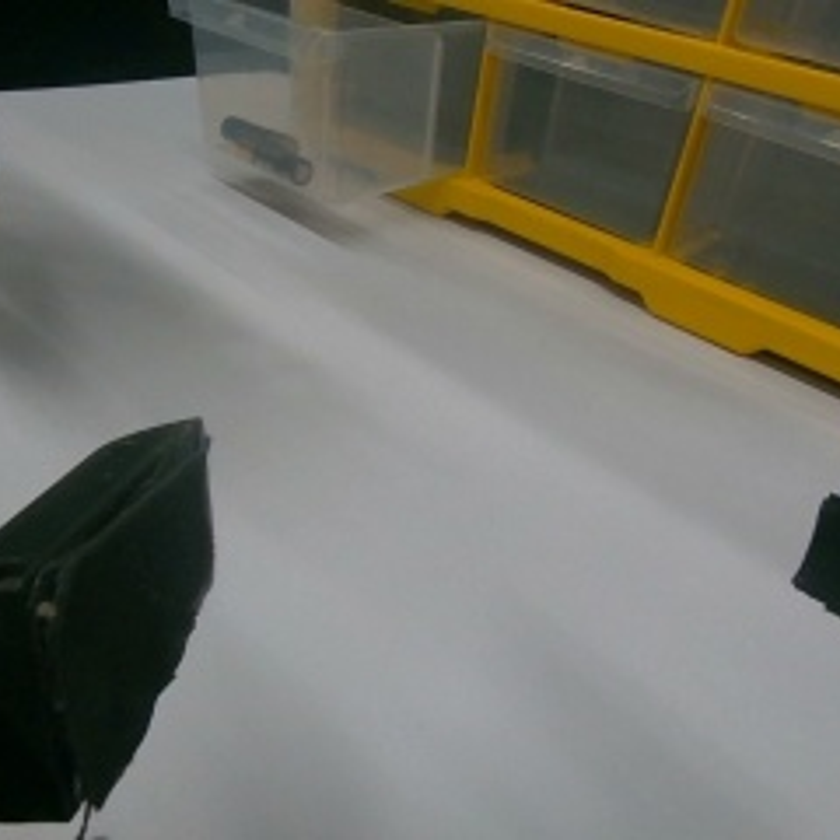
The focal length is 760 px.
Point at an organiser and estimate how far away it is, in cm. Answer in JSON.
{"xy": [593, 110], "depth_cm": 36.4}
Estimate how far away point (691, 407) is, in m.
0.305
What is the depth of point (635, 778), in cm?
17.3
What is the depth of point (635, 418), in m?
0.294
